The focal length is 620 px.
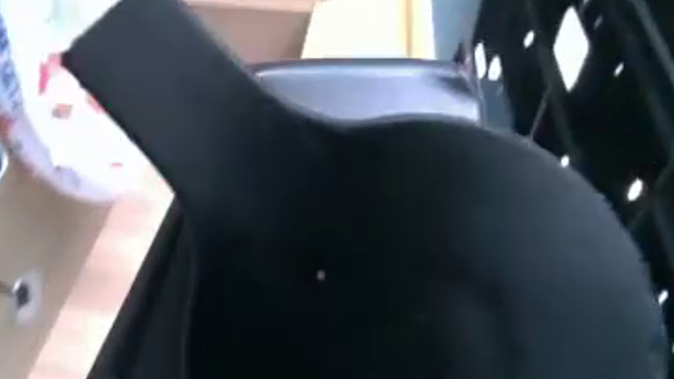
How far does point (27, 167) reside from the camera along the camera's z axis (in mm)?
562

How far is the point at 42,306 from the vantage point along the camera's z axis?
0.63m

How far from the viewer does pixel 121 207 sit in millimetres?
804

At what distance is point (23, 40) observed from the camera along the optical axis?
1.462 feet

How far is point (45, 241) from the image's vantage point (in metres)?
0.63

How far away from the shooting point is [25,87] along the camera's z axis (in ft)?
1.52

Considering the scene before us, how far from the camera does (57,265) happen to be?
662 millimetres
